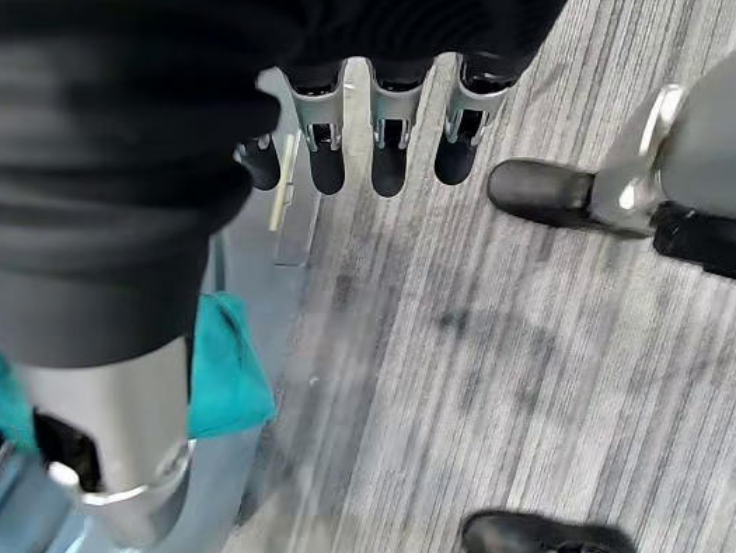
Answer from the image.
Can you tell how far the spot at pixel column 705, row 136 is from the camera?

0.218 m

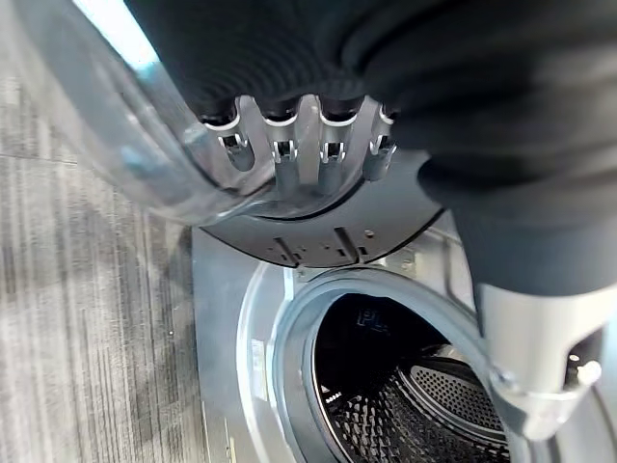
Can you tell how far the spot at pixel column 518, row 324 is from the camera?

0.076 m

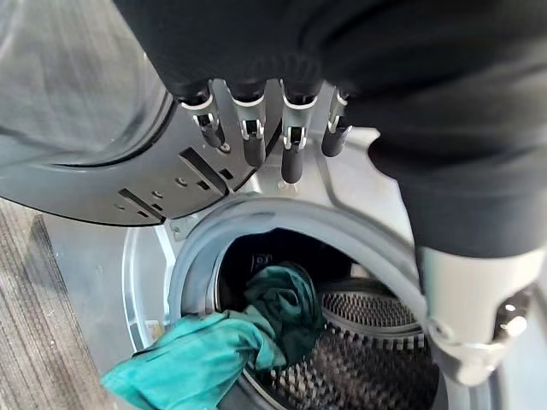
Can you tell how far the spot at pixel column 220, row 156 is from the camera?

0.200 m

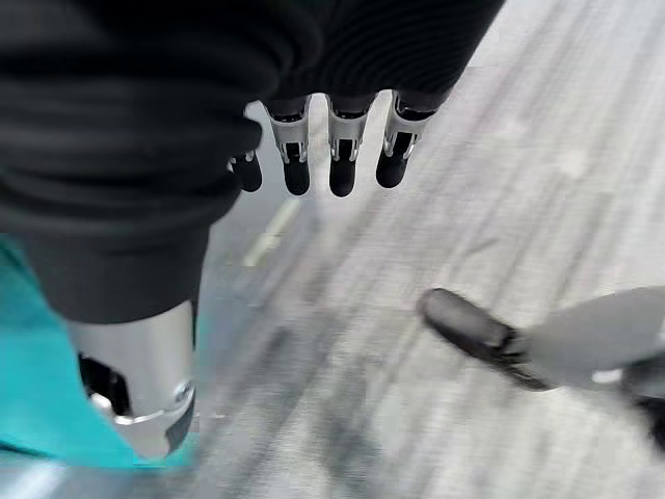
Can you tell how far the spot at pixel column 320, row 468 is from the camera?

0.396 m

